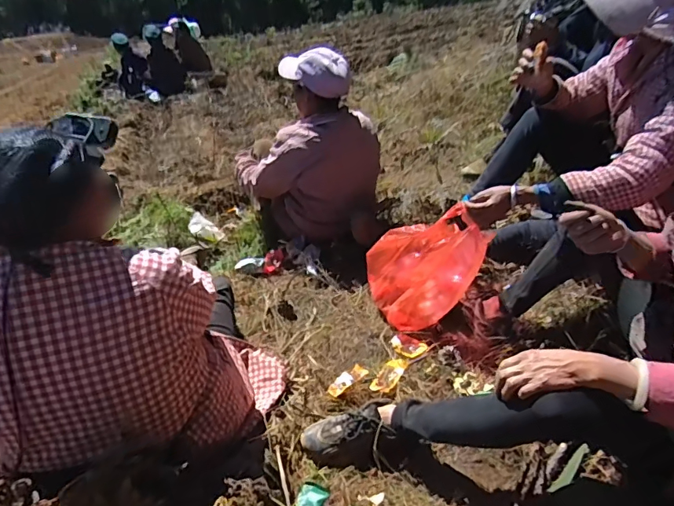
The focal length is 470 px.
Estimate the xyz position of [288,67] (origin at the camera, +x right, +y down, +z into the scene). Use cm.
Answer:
(-16.6, -63.7, 160.7)

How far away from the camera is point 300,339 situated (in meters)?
1.374

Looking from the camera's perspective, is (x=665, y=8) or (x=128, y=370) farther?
(x=665, y=8)

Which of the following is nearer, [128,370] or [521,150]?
[128,370]

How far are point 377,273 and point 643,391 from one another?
32.36 inches

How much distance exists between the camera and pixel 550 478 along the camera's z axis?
89.7cm

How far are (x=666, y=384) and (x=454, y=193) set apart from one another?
1.455m

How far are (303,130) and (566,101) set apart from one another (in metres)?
0.822

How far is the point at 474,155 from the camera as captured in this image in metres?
2.444

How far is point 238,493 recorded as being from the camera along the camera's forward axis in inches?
28.90

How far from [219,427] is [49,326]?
15.30 inches

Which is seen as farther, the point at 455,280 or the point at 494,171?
the point at 494,171

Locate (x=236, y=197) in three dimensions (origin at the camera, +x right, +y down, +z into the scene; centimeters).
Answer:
(-55.1, -30.5, 258.0)

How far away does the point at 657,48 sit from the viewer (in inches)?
42.78

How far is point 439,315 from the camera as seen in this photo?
1.299 m

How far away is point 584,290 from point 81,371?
3.993 ft

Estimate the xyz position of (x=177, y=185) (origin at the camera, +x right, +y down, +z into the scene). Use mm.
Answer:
(-853, -358, 2503)

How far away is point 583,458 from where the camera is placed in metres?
0.904

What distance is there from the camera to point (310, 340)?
1.347 m

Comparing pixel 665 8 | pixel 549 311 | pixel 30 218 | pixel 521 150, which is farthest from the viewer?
pixel 521 150

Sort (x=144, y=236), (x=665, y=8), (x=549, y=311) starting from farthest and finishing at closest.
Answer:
(x=144, y=236), (x=549, y=311), (x=665, y=8)

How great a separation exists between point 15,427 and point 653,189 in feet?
4.333

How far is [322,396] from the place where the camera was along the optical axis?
114.7 cm
